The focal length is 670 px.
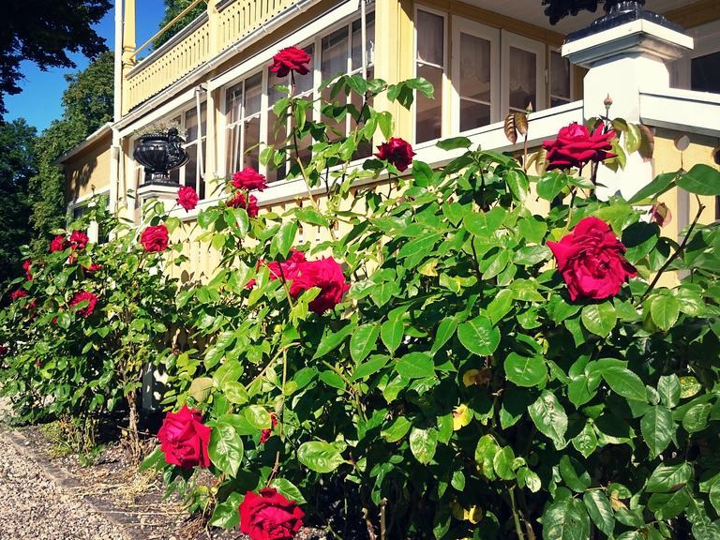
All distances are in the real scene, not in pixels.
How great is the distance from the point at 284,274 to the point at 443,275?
0.52m

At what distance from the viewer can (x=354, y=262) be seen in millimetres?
2249

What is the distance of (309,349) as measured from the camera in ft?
6.74

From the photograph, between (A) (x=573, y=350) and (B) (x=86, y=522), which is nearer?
(A) (x=573, y=350)

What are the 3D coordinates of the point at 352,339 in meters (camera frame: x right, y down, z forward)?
(-0.02, 0.17, 1.63)

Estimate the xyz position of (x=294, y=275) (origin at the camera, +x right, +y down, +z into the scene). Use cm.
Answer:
(-19, 2, 198)

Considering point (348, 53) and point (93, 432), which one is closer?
point (93, 432)

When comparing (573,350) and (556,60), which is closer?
(573,350)

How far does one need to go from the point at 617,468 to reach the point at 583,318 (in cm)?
63

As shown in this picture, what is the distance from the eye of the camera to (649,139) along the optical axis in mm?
2222

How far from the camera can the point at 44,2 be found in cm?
1627

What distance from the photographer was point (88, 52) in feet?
59.1

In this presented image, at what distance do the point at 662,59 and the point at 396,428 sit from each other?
5.79 ft

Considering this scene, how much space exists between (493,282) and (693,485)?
2.20 feet

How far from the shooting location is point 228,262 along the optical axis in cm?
291

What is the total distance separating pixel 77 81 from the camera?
30233 millimetres

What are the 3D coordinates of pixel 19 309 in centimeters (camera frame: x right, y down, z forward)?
(-248, 29, 478)

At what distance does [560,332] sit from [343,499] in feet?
6.54

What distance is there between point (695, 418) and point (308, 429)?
1182mm

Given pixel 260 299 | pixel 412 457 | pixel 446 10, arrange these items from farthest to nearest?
pixel 446 10
pixel 260 299
pixel 412 457

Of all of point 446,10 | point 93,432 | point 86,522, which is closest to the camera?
point 86,522

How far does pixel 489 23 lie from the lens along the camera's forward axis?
7336 mm

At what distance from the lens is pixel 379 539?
2.62 m
